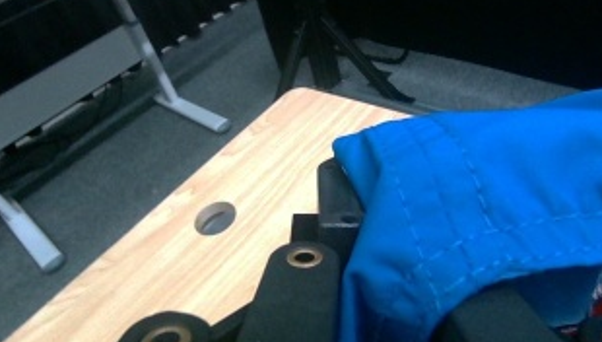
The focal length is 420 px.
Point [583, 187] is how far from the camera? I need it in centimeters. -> 7.0 centimeters.
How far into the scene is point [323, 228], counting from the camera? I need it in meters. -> 0.086 meters.
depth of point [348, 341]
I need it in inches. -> 2.8 inches.
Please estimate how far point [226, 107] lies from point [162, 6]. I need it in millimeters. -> 770 millimeters.
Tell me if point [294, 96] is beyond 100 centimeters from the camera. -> No.
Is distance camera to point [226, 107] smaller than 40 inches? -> No.
